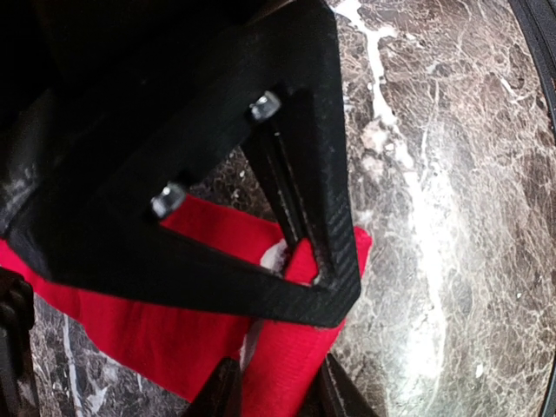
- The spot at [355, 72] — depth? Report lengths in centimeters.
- About 12.4 cm.
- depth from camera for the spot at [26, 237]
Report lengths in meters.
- About 0.027 m from the camera.
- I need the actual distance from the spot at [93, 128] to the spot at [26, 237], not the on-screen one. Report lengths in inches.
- roughly 0.6 in
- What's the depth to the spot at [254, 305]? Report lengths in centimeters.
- Roughly 5.8 cm.
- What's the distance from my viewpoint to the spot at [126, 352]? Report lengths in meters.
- Around 0.104 m.
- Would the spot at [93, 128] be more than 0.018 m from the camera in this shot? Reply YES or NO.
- YES
